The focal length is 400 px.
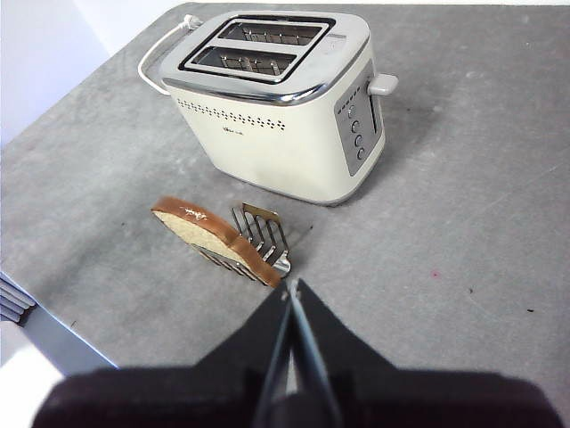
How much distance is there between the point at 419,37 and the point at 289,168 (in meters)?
0.398

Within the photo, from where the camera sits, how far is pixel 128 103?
838mm

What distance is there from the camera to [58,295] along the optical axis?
55.6 centimetres

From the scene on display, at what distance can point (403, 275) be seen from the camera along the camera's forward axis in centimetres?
43.0

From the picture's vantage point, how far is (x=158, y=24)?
3.472 feet

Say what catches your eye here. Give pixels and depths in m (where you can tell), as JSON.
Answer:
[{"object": "toaster", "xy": [275, 143], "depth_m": 0.441}, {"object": "cord", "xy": [142, 64]}, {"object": "button", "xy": [382, 86], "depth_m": 0.424}, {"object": "rack", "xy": [263, 236], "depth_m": 0.516}]

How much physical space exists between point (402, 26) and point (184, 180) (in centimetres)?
47.3

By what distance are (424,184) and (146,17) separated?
92.1 centimetres

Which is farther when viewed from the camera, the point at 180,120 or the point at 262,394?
the point at 180,120

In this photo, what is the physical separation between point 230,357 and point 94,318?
0.503 meters

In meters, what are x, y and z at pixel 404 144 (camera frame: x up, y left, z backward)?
(0.092, -0.153, -0.546)

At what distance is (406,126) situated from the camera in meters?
0.568

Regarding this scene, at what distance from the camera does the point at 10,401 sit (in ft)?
1.567

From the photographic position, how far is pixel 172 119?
2.478ft

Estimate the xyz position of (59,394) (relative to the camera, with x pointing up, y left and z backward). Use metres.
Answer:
(-0.024, 0.031, -0.054)

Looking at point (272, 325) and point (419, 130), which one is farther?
point (419, 130)

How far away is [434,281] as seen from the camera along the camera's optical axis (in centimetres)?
41.7

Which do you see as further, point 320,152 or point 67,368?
point 67,368
